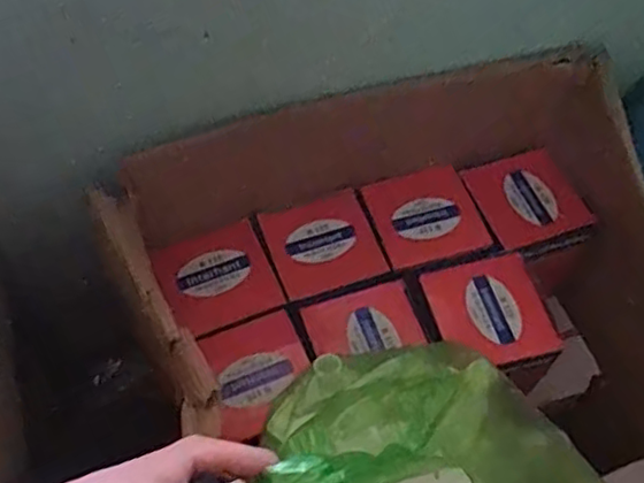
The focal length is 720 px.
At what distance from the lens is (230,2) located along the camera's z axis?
1.967 ft

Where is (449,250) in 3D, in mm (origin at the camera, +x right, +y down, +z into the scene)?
(142, 10, 810)

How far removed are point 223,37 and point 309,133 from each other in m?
0.160

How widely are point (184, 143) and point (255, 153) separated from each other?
0.086 metres

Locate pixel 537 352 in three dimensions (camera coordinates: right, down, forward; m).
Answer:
(0.220, 0.114, 0.744)

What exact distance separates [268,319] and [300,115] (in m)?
0.216

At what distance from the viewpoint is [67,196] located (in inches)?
26.42

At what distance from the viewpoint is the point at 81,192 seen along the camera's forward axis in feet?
2.212

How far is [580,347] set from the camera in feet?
3.117

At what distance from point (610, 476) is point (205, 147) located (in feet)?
2.011

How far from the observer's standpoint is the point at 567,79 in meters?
0.786

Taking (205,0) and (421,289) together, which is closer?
(205,0)

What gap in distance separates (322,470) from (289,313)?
0.371m

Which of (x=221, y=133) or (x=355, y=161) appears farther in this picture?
(x=355, y=161)

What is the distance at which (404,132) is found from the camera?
0.791 meters

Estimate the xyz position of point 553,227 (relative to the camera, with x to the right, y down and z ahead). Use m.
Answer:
(0.262, -0.016, 0.824)

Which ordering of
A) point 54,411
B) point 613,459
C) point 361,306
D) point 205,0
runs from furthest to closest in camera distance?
point 613,459 → point 361,306 → point 54,411 → point 205,0

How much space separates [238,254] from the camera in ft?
2.601

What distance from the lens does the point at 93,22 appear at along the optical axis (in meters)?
0.573

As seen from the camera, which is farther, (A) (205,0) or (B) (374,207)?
(B) (374,207)

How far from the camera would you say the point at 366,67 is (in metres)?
0.707

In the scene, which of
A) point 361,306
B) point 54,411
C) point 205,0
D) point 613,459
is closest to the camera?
point 205,0

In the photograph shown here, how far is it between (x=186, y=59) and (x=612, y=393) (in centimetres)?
63.6
